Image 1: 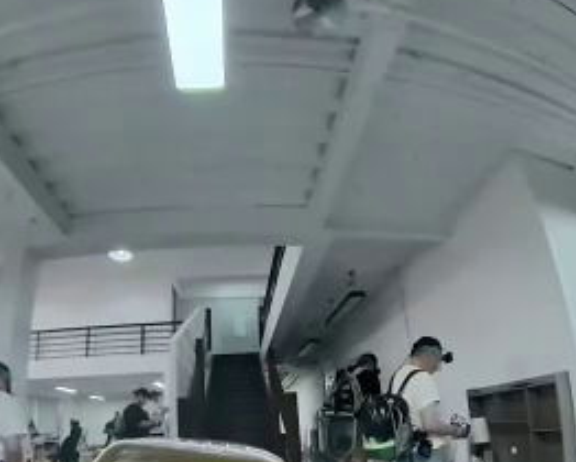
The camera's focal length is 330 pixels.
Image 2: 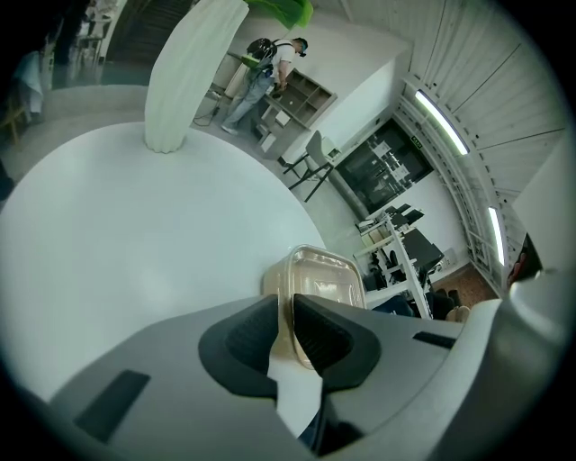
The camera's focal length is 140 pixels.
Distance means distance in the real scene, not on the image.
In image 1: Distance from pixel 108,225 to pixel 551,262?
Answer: 11.0 feet.
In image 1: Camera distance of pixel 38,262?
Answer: 8.7 feet.
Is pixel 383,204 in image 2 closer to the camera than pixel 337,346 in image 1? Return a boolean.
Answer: True
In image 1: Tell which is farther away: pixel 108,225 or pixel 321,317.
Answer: Pixel 321,317.
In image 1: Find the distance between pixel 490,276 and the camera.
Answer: 8.3 feet.
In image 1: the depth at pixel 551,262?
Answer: 6.5 feet.
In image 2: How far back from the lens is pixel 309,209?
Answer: 7.0 feet.
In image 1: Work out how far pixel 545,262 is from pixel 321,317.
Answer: 11.4 feet.
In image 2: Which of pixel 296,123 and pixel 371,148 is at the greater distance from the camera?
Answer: Pixel 371,148.
